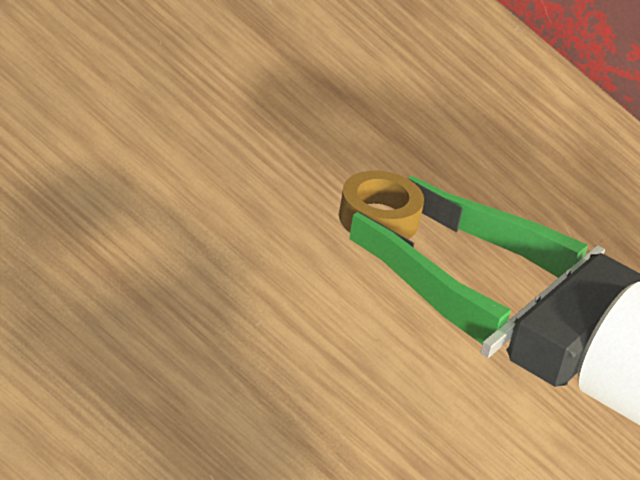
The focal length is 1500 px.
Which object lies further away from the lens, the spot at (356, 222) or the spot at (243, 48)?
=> The spot at (243, 48) is deeper.
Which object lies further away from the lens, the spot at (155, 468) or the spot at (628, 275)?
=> The spot at (155, 468) is deeper.
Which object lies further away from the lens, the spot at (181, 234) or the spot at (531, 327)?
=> The spot at (181, 234) is deeper.
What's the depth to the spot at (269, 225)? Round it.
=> I'd estimate 109 centimetres.
